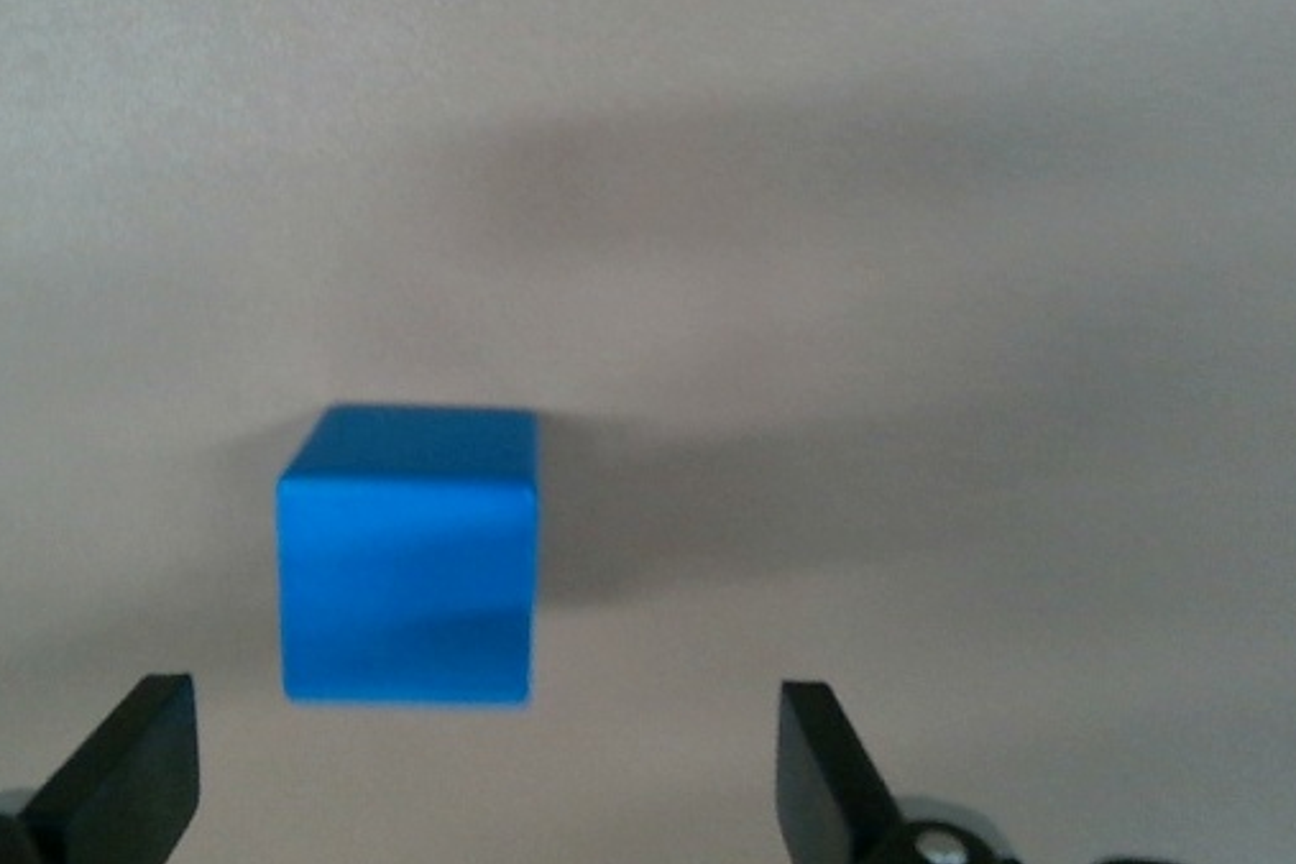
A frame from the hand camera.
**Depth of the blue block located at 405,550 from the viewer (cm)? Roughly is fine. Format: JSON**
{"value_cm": 19}

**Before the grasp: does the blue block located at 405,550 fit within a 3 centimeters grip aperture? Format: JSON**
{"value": false}

